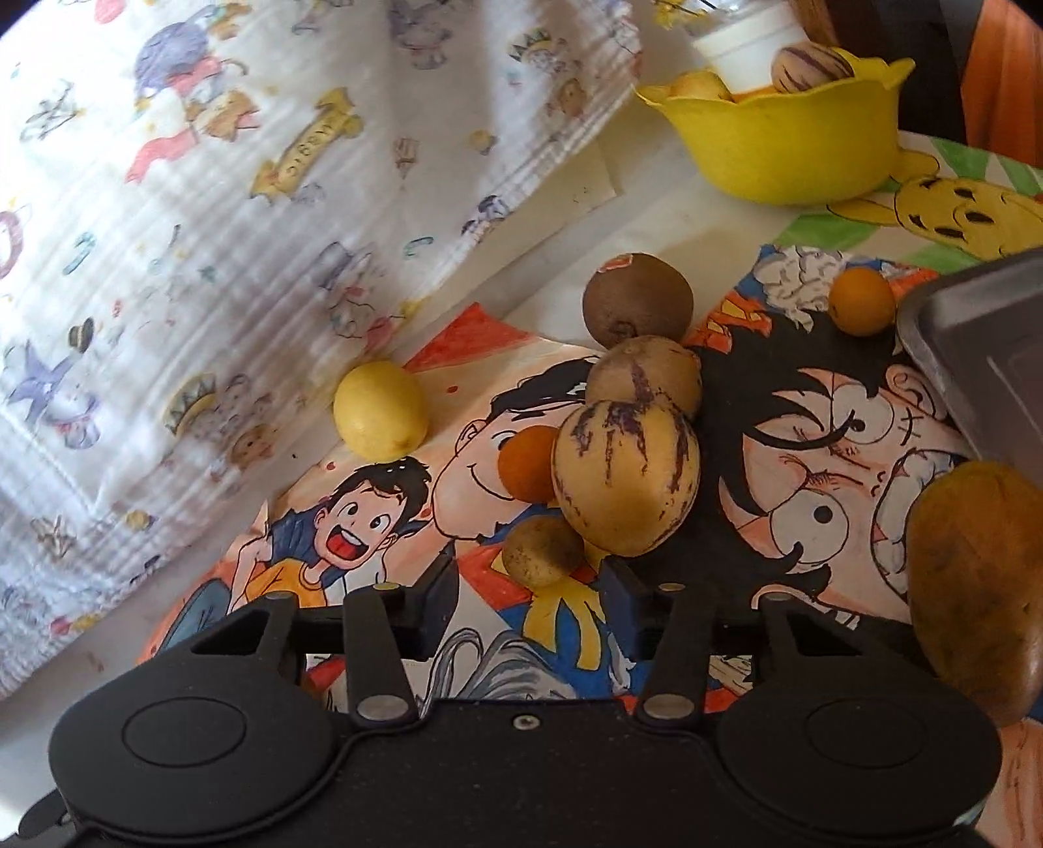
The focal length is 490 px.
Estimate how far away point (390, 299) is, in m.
0.27
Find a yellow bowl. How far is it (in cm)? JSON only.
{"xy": [783, 156], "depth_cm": 23.5}
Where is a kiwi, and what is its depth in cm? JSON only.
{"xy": [636, 299], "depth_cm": 21.8}
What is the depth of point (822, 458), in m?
0.16
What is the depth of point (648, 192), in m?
0.38
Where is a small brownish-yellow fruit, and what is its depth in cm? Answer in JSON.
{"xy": [543, 552], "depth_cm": 16.9}
